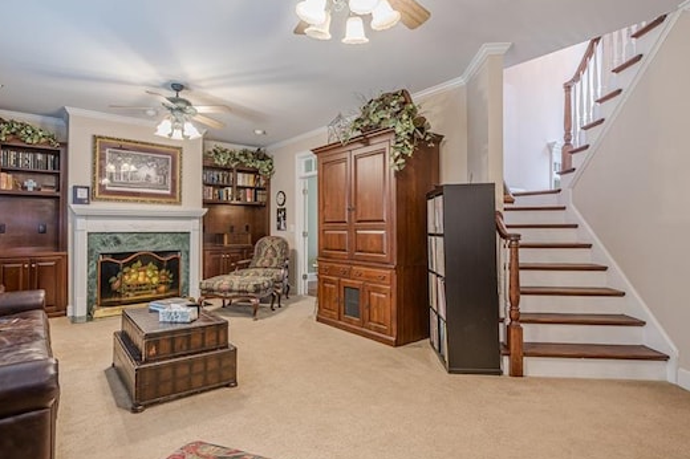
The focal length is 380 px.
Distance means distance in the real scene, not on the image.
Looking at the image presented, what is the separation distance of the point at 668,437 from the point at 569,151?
3.14 metres

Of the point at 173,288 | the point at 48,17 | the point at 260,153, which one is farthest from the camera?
the point at 260,153

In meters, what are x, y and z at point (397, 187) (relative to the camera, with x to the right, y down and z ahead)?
(0.51, -0.42, 3.82)

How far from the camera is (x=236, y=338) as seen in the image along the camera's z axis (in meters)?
3.89

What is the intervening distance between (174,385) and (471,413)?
191 cm

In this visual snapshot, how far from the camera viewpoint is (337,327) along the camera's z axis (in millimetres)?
4440

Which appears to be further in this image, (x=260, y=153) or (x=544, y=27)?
(x=260, y=153)

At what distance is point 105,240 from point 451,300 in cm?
446

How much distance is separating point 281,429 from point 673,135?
3.39 metres

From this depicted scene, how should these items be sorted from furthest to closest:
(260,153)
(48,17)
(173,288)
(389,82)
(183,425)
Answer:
(260,153), (173,288), (389,82), (48,17), (183,425)

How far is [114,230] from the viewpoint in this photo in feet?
16.5

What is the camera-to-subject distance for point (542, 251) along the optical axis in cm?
398

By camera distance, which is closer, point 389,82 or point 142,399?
point 142,399

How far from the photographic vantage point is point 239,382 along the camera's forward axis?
282 centimetres

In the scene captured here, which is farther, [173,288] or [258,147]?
[258,147]

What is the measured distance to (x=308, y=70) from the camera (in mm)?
3756

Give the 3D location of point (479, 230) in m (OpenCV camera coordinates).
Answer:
(1.07, 0.00, 3.12)

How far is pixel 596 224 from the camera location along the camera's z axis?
12.7 ft

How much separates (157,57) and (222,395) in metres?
2.92

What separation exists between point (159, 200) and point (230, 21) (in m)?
3.46

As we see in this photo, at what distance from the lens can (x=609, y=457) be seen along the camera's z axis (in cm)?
199

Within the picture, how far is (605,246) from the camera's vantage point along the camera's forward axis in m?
3.71

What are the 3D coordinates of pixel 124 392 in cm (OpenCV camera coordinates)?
(-154, 113, 263)
